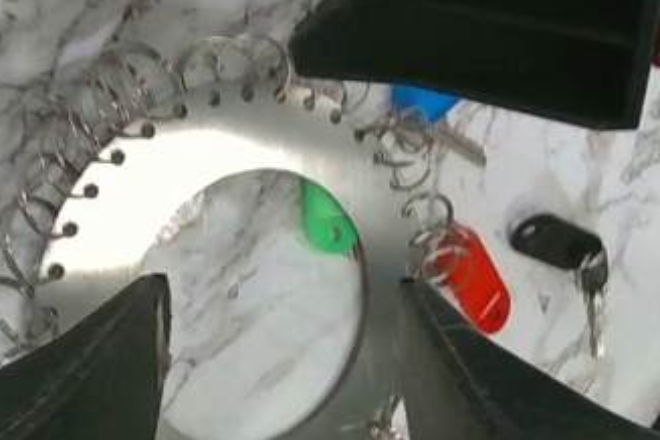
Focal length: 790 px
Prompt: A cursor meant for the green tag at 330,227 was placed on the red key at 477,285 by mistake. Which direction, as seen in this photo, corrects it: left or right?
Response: Left.

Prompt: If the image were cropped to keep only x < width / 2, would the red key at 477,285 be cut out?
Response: Yes.

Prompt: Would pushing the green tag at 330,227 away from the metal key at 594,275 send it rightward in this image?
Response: No.

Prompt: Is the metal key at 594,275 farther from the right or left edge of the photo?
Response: Left.

